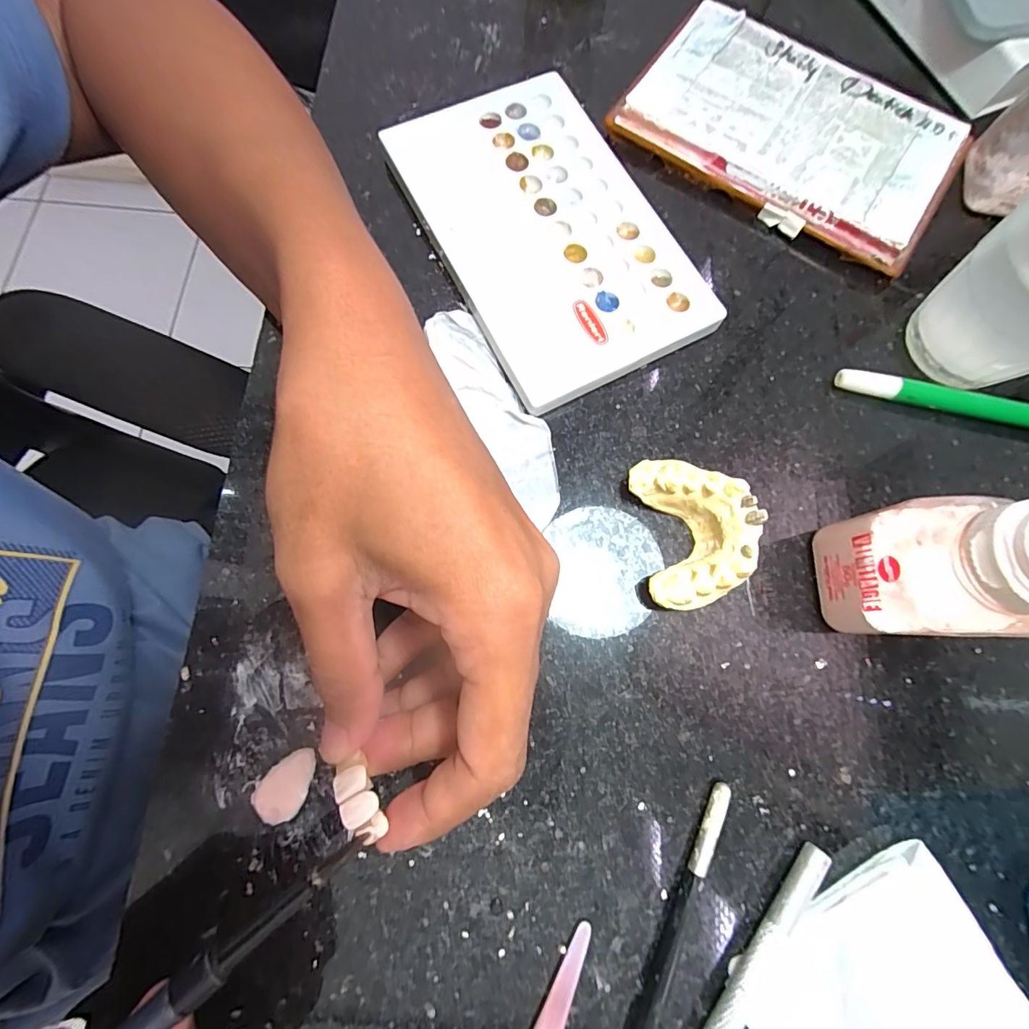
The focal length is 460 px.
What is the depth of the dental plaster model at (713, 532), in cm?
17.0
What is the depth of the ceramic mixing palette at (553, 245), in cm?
20.7
